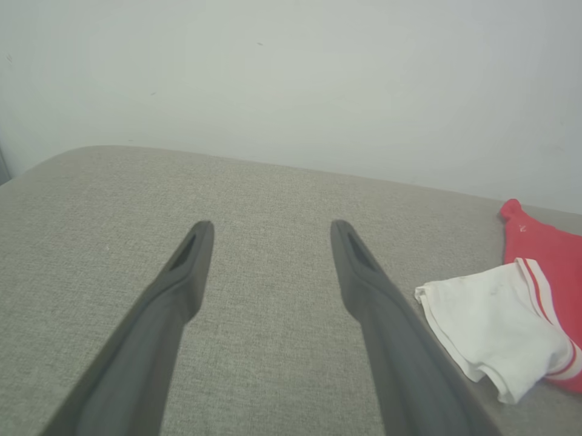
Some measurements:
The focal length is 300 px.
Judging from the image, how far is the spot at x=220, y=86 from the spot at x=449, y=57?
A) 0.201 metres
B) 0.094 metres
C) 0.428 metres
C
What's the depth of the spot at x=449, y=57 in this frame?
A) 0.528 metres
B) 0.356 metres
C) 1.160 metres
D) 0.782 metres
A
Please report the distance between the lens and the spot at x=437, y=80.
A) 1.196 metres
B) 0.551 metres
B
Now find how far the spot at x=464, y=215 is from the spot at x=99, y=45.
A) 0.168 metres
B) 0.083 metres
C) 0.695 metres
D) 0.342 metres
C
depth check: the spot at x=464, y=215 vs the spot at x=99, y=45, which is farther
A) the spot at x=99, y=45
B) the spot at x=464, y=215
A
